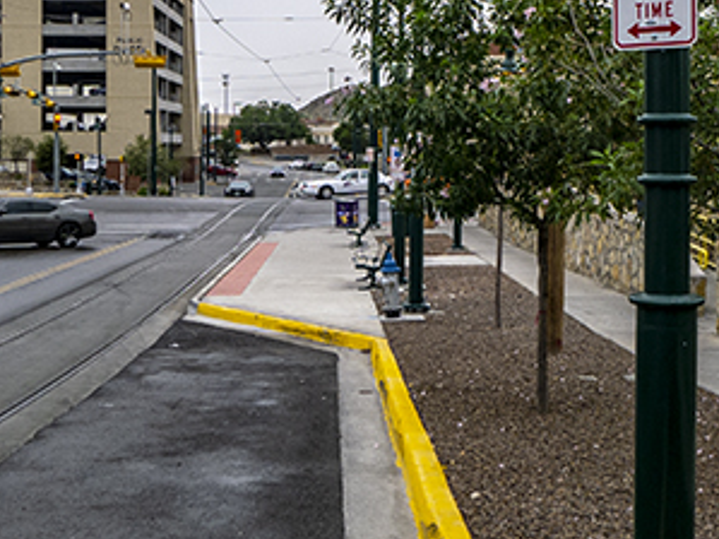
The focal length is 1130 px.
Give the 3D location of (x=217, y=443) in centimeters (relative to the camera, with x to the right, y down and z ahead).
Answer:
(-105, 128, 843)

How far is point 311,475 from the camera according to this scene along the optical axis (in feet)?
24.7

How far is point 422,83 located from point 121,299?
417 inches

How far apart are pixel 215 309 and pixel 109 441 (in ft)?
25.6

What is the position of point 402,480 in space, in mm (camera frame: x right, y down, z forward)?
(271, 1345, 7405)

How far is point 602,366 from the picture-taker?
34.9 ft

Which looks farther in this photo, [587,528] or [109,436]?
[109,436]

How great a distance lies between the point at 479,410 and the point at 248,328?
653cm

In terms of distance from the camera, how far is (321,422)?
919cm

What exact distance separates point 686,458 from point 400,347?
8592 millimetres

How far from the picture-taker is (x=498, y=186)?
9.20 m

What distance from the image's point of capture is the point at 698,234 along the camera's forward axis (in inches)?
261

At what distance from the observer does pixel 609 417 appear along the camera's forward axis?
8.42 metres

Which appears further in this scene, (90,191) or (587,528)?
(90,191)

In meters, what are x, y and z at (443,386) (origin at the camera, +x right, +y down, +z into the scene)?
(0.72, 1.01, 9.99)

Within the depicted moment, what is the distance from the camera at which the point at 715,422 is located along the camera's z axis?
26.8 feet

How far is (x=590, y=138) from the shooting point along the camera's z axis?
7.88 m

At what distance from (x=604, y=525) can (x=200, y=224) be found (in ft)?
117

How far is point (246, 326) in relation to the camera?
15.2 metres

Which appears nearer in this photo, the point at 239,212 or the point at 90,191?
the point at 239,212

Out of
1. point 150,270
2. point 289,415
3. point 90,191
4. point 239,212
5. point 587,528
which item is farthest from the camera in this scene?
point 90,191

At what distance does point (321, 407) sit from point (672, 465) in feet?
20.1

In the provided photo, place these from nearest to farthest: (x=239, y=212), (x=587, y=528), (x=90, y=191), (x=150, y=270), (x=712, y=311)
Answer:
(x=587, y=528) < (x=712, y=311) < (x=150, y=270) < (x=239, y=212) < (x=90, y=191)
